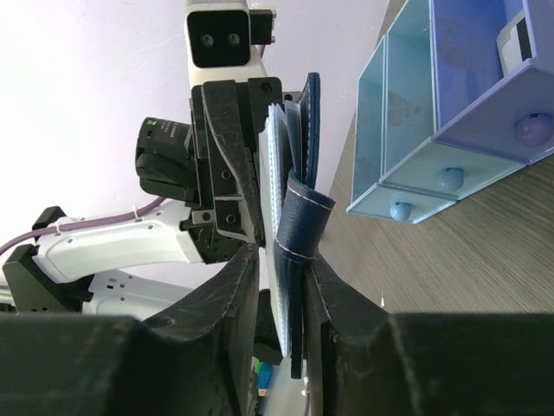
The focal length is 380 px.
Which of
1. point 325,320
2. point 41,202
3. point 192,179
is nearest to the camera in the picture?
point 325,320

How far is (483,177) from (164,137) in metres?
0.262

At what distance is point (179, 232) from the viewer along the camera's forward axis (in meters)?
0.378

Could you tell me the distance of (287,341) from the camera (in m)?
0.125

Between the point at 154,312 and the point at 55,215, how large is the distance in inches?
6.67

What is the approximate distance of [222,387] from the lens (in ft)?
0.218

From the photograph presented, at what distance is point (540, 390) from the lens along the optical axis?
0.097ft

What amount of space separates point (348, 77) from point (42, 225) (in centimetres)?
54.4

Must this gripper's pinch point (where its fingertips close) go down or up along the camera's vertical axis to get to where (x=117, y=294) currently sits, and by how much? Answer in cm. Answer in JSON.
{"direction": "down", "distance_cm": 9.2}

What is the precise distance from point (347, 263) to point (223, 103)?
1.233 feet

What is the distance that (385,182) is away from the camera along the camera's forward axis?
0.302 m

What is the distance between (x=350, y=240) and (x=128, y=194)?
0.465 m

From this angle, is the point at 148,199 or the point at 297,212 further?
the point at 148,199

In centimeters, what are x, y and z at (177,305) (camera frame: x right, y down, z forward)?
(-2.3, 2.2, 8.6)

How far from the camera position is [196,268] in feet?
2.802

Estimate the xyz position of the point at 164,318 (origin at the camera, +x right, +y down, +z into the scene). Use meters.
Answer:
(-0.022, 0.022, 0.074)

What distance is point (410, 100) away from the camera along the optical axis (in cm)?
33.8

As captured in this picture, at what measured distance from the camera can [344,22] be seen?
65.0cm

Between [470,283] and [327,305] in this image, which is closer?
[327,305]

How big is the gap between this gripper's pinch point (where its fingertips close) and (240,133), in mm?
100

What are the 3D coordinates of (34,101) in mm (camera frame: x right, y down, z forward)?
(-438, -191, 681)

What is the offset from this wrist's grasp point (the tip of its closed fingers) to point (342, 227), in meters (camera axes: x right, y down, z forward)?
(0.105, 0.014, 0.456)

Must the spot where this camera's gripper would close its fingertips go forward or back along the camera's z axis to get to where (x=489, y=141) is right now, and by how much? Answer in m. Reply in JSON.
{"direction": "forward", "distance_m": 0.082}

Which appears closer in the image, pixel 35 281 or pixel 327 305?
pixel 327 305

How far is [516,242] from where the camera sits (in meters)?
0.252

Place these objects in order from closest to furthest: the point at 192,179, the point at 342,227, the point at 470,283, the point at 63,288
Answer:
1. the point at 470,283
2. the point at 192,179
3. the point at 63,288
4. the point at 342,227
